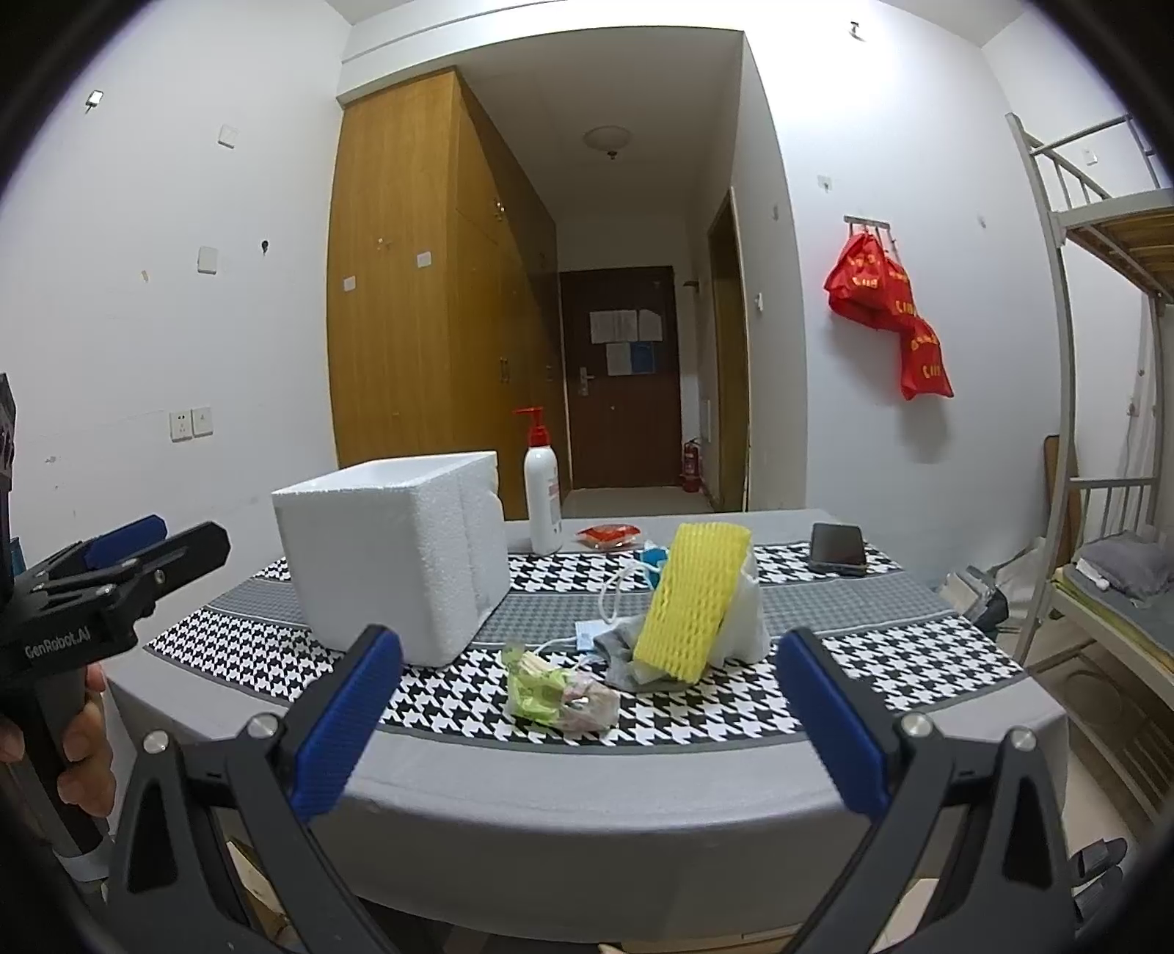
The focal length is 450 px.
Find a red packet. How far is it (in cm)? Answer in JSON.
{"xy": [608, 535], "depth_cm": 61.9}
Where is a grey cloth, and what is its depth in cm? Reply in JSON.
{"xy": [621, 649], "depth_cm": 35.6}
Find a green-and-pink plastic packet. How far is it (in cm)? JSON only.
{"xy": [560, 694], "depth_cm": 27.8}
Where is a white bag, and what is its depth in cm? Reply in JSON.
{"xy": [745, 616], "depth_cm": 31.8}
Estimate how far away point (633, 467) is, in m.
4.19
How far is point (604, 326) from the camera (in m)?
3.89
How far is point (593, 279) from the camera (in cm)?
379.2
